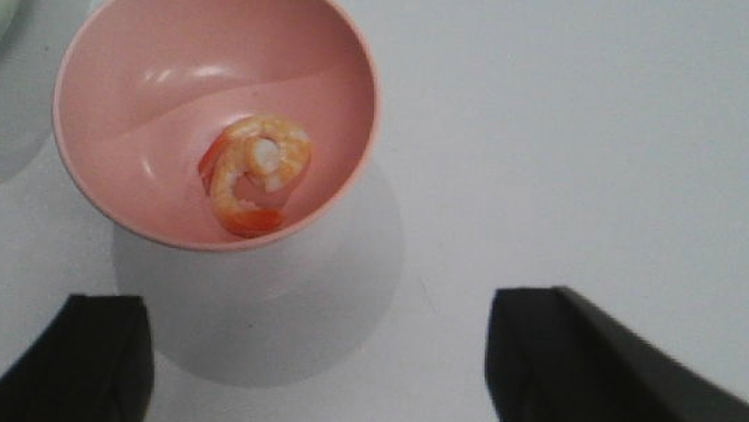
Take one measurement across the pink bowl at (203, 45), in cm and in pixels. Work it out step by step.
Real size ≈ 13.4 cm
Edge pixels: (54, 106), (377, 106)
Size in the image = 377 − 54 = 323 px
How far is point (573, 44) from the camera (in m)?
0.370
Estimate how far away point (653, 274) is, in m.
0.323
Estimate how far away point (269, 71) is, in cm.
33.7
